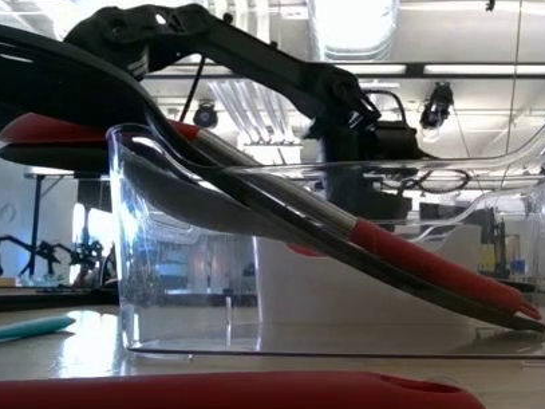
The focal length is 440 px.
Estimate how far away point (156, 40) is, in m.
0.521
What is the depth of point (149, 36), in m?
0.451
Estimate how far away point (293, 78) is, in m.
0.533
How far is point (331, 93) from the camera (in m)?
0.534
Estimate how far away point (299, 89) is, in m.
0.532
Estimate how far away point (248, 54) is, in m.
0.514
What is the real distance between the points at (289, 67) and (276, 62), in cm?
1.7
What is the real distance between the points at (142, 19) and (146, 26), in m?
0.008
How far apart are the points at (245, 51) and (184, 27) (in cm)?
7.0
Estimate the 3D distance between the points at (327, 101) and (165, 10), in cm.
20.1
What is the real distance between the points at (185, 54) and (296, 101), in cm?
14.2
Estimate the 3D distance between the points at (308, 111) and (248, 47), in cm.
10.6
